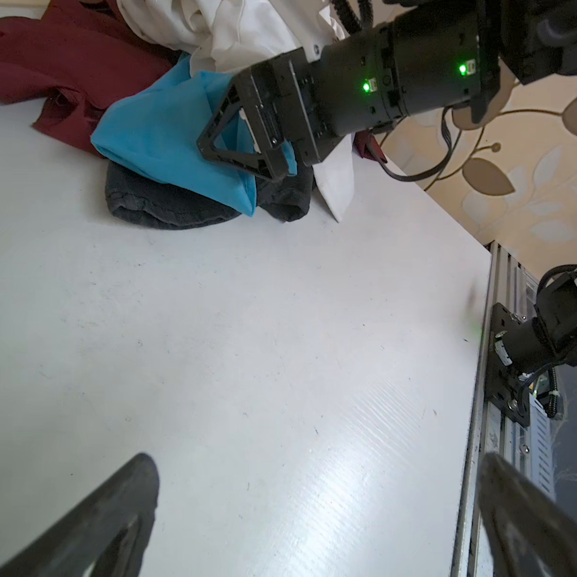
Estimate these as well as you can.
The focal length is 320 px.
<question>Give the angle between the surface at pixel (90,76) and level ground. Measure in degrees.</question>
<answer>9</answer>
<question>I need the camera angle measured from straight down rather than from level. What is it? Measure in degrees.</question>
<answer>42</answer>
